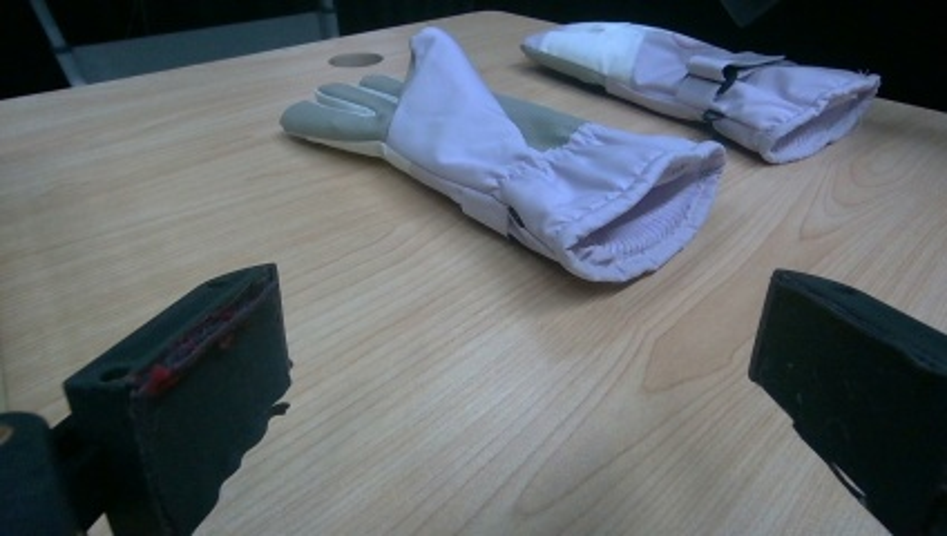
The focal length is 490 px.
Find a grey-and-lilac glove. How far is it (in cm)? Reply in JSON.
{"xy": [785, 106], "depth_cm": 28.3}
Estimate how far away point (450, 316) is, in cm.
18.4
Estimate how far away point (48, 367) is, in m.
0.16
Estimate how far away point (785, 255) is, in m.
0.21
